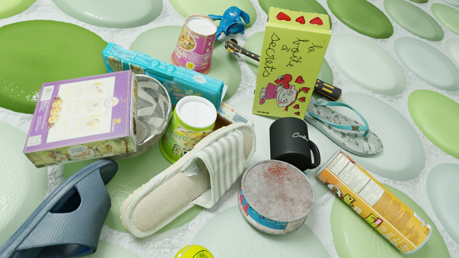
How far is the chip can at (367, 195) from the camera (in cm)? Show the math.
Opposite edges: (326, 162), (423, 245)
Real size across the view ≈ 24.9 cm
Size in pixels = √((423 - 326)² + (245 - 162)²) = 128 px
Focal length ≈ 330 px
Distance = focal length × real size / size in pixels = 330 × 24.9 / 128 = 64.2 cm
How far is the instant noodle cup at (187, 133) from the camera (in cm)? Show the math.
Opposite edges: (202, 97), (172, 163)
Real size across the view ≈ 13.1 cm
Size in pixels = √((202 - 172)² + (163 - 97)²) = 72 px
Distance = focal length × real size / size in pixels = 330 × 13.1 / 72 = 60.0 cm
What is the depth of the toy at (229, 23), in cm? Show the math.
Opposite edges: (217, 30), (250, 20)
Real size across the view ≈ 8.9 cm
Size in pixels = √((250 - 217)² + (30 - 20)²) = 34 px
Distance = focal length × real size / size in pixels = 330 × 8.9 / 34 = 86.4 cm
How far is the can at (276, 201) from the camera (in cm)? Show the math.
Opposite edges: (238, 197), (314, 197)
Real size across the view ≈ 13.6 cm
Size in pixels = 314 - 238 = 76 px
Distance = focal length × real size / size in pixels = 330 × 13.6 / 76 = 59.1 cm
